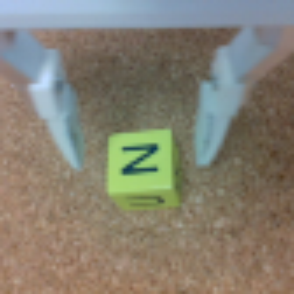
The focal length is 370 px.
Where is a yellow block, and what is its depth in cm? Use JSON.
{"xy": [145, 166], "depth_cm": 19.1}
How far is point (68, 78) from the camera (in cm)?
27.1
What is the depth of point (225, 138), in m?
0.227
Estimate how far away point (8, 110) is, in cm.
27.1
